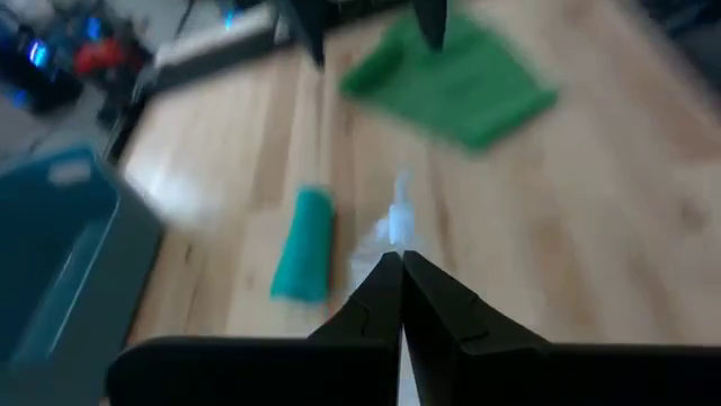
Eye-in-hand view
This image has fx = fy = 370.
### What's the camera-distance offset of the point at (73, 42) beyond the point at (539, 123)? Report lengths in cm. Answer in JSON.
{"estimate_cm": 213.0}

### Which is further off, the point at (608, 319) or the point at (110, 231)? Answer in JSON.
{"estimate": "point at (110, 231)"}

### What's the camera depth reading for the point at (295, 179)? Report lengths in cm. Answer in JSON.
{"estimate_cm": 42.3}

### Compute the depth of the point at (436, 146) in camera coordinates. Report lengths in cm. Answer in JSON.
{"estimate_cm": 38.0}

### Please tell me the depth of the point at (274, 164) as seen from the camera. Report lengths in cm. Answer in JSON.
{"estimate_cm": 45.1}

### how far is the point at (274, 164) from the point at (436, 146) in real life
Report lengths in cm. Answer in JSON.
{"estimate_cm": 19.9}

